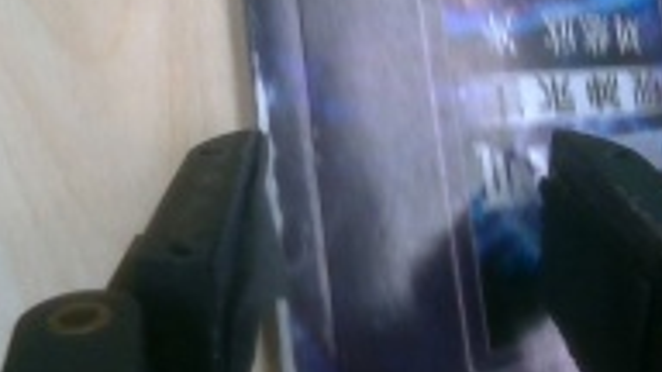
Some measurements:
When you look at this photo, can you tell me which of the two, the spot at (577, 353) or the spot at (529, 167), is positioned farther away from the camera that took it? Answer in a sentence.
Between the spot at (529, 167) and the spot at (577, 353), the one that lies farther from the camera is the spot at (529, 167).
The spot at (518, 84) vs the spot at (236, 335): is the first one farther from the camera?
Yep
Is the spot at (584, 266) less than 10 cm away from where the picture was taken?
Yep
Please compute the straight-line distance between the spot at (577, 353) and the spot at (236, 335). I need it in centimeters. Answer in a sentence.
The distance from the spot at (577, 353) to the spot at (236, 335) is 4.0 cm.
